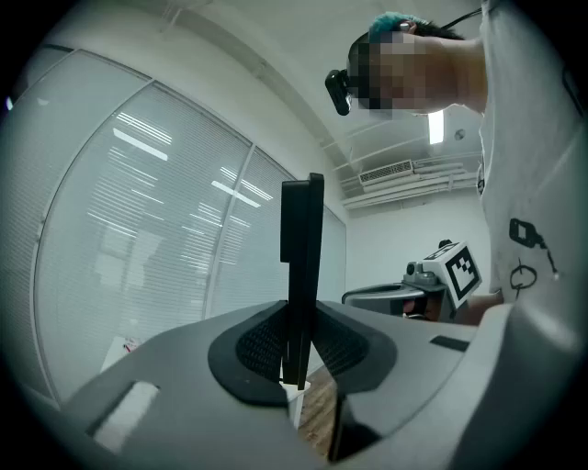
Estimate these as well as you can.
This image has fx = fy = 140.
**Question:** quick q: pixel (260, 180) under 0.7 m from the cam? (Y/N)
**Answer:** N.

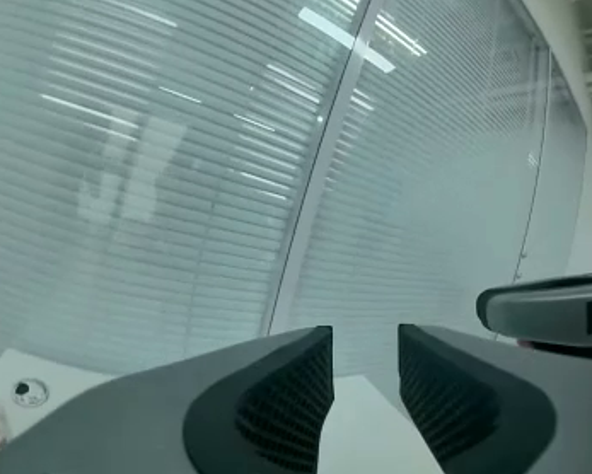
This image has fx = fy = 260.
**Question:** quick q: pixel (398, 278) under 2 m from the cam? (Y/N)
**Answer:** Y.

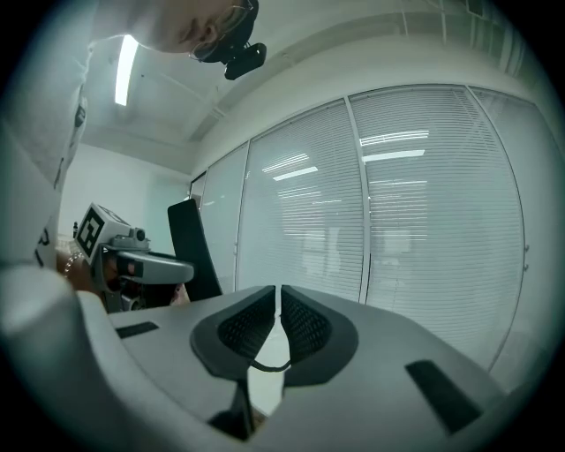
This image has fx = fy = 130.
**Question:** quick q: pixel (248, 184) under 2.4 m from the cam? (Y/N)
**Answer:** Y.

